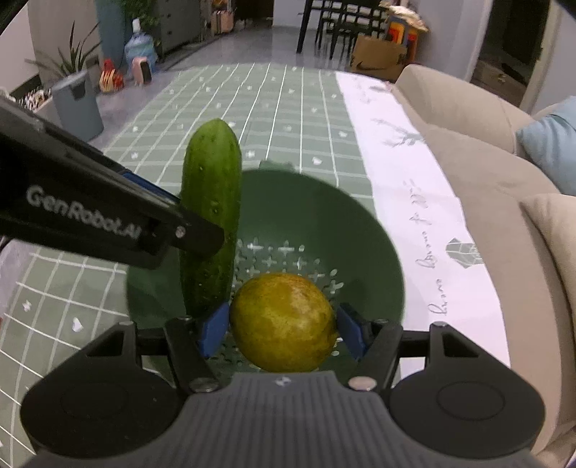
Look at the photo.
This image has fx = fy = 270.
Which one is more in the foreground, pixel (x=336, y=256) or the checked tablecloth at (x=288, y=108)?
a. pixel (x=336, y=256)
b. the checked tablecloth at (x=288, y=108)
a.
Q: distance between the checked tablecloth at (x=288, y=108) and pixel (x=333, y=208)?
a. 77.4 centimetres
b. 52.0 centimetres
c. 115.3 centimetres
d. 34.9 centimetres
d.
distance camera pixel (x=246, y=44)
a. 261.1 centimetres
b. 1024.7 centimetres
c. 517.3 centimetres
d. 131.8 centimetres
a.
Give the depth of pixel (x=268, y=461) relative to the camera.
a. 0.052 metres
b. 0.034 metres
b.
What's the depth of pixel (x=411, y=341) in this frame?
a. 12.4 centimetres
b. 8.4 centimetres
b.
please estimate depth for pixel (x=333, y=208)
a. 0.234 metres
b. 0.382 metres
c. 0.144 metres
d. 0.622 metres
a.
